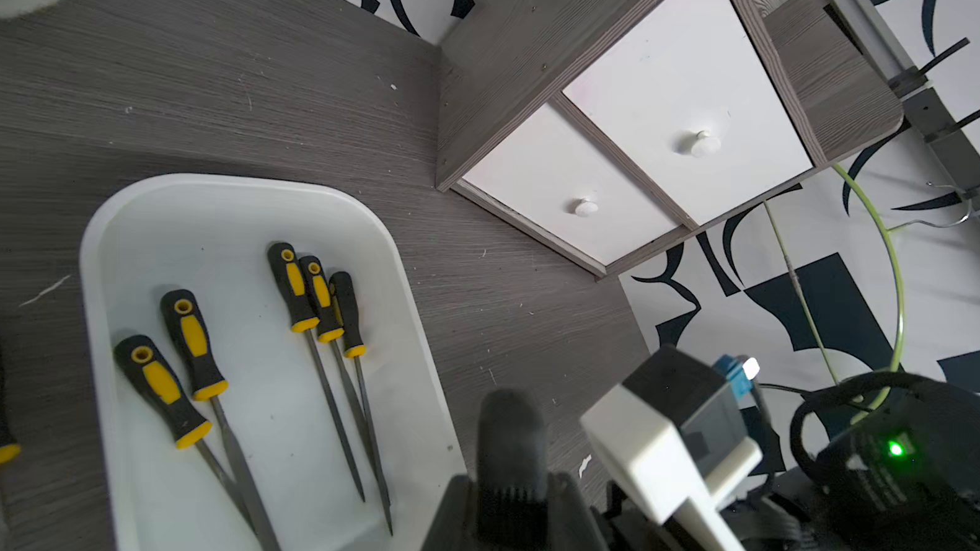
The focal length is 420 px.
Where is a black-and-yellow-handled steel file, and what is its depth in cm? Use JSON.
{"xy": [143, 365], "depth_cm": 21.4}
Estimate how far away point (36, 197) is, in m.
0.222
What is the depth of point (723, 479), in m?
0.143
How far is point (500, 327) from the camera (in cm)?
45.6
